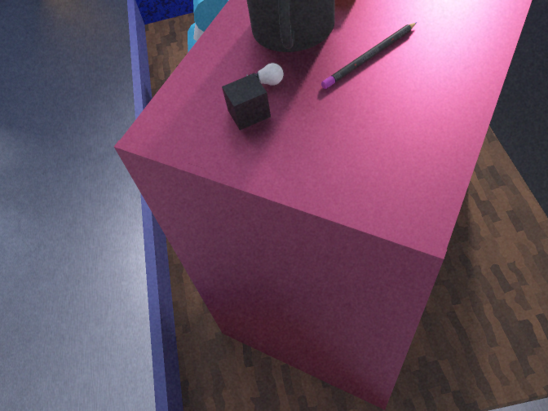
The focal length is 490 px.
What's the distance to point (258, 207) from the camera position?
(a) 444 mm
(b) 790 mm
(a) 444 mm
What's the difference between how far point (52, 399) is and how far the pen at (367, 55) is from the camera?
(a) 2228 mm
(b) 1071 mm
(b) 1071 mm
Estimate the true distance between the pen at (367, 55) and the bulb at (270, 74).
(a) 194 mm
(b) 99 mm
(b) 99 mm
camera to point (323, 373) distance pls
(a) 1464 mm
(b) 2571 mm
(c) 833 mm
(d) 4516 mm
(c) 833 mm
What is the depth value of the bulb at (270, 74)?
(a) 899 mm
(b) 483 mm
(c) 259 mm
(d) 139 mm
(b) 483 mm
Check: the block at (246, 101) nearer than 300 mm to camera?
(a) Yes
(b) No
(b) No
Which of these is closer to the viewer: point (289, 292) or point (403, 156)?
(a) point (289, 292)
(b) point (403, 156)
(b) point (403, 156)
